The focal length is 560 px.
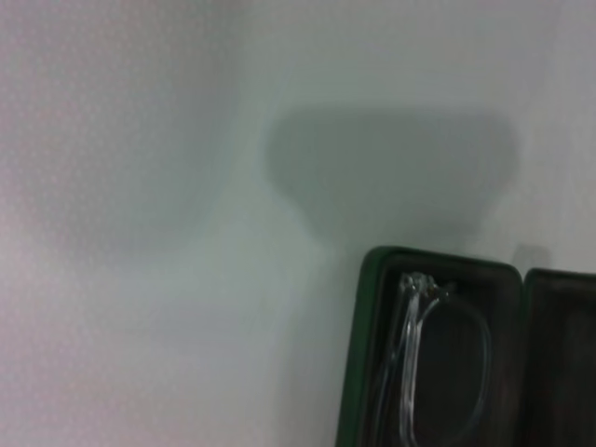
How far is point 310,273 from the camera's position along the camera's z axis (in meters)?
0.211

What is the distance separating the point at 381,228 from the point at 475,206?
4.3 centimetres

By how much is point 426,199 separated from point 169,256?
0.338 ft

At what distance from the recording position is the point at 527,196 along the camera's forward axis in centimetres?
24.1

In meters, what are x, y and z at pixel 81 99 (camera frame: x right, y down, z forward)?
(-0.072, -0.040, 0.183)

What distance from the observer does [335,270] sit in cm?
21.5

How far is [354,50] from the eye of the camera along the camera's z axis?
0.212 m

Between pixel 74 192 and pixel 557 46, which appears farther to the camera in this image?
pixel 557 46

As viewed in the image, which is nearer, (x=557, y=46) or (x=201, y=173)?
(x=201, y=173)

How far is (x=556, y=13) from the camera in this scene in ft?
0.807

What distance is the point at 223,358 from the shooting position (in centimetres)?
20.2

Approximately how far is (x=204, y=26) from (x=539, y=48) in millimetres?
142

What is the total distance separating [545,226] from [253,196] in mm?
130

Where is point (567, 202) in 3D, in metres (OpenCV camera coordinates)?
(0.115, -0.010, 0.249)

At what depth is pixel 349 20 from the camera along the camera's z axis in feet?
0.692

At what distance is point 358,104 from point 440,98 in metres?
0.036

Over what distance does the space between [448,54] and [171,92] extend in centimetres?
11.0

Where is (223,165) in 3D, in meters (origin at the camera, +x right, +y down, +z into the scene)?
(-0.028, -0.021, 0.198)

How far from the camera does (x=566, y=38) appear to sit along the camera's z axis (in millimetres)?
247

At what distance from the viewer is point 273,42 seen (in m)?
0.201
